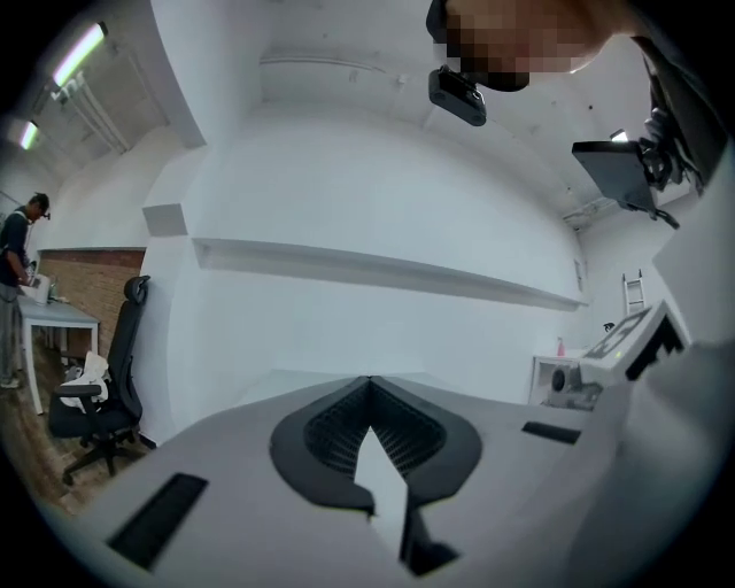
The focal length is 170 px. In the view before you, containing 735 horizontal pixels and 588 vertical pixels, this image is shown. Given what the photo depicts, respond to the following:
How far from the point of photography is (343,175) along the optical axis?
1.091m

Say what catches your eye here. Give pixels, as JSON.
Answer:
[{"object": "person", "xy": [17, 265]}]

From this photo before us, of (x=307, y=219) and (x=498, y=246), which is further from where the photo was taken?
(x=498, y=246)

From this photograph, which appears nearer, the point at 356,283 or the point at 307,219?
the point at 307,219

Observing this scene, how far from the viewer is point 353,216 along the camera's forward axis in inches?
41.86

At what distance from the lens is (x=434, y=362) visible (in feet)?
4.020

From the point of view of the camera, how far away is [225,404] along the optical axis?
844 mm

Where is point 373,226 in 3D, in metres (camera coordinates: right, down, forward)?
(0.035, -0.445, 1.086)

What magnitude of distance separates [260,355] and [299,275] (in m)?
0.580

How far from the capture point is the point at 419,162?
128.1 centimetres

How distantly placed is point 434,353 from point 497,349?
2.478ft

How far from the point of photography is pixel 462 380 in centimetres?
126.1

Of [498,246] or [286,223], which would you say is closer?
[286,223]

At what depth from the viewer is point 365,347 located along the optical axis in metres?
1.128

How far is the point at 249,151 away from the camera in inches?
37.21

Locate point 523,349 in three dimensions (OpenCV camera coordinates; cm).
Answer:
(171.1, 61.0, 149.1)

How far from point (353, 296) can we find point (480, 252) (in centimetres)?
112.1

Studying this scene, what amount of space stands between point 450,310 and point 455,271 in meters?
0.318
